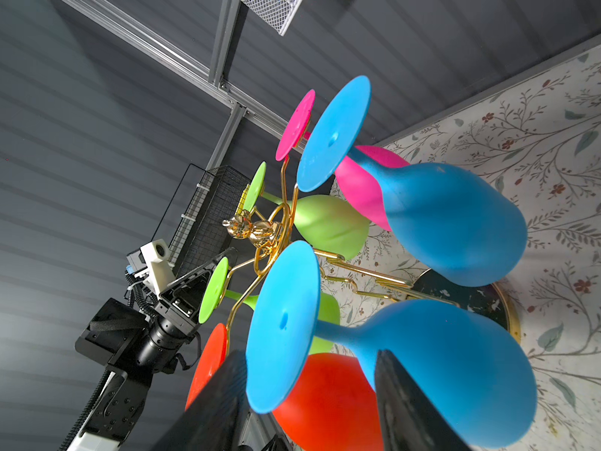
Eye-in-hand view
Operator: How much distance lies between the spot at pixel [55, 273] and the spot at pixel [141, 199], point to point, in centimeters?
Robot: 23.5 centimeters
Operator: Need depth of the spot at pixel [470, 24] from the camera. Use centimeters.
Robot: 38.6 centimeters
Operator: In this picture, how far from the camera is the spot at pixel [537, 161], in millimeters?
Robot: 328 millimeters
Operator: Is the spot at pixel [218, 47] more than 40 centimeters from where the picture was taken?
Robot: yes
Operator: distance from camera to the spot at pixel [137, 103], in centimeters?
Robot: 69.2 centimeters
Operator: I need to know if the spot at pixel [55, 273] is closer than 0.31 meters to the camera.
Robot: no
